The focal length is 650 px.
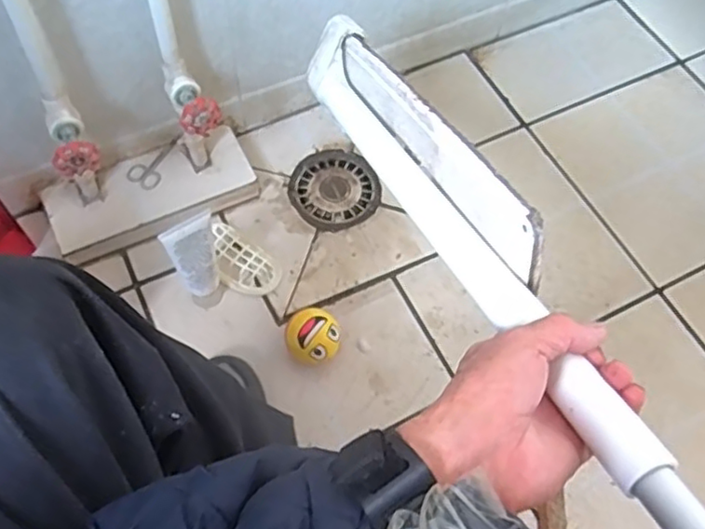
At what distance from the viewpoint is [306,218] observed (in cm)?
88.5

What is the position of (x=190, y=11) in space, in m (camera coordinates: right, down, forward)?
(-0.185, -0.288, 0.717)

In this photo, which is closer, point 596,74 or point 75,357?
point 75,357

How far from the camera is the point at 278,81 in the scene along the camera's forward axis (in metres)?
0.883

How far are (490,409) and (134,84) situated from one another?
63.1 cm

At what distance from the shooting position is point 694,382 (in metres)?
0.789

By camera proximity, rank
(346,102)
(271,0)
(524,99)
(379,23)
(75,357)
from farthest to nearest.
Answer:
(524,99) > (379,23) > (271,0) > (346,102) > (75,357)

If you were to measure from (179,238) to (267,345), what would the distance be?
188mm

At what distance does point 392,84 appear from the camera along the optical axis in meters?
0.565

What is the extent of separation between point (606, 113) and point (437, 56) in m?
0.270

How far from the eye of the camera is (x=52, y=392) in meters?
0.315

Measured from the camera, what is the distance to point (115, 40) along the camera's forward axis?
710mm

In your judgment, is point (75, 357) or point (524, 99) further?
point (524, 99)

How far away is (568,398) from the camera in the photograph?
36.5cm

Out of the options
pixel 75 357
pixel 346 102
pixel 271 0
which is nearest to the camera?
pixel 75 357

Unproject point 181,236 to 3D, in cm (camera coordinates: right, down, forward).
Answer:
(-18.1, -3.0, 67.6)

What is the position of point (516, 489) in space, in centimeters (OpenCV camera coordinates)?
(7.7, 10.5, 31.1)

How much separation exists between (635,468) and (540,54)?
2.765 feet

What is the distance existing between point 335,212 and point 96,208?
31.6 centimetres

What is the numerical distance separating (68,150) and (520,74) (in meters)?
0.680

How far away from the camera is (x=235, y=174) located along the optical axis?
86.0 centimetres

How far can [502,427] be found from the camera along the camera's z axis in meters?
0.318

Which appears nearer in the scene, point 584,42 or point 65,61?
point 65,61
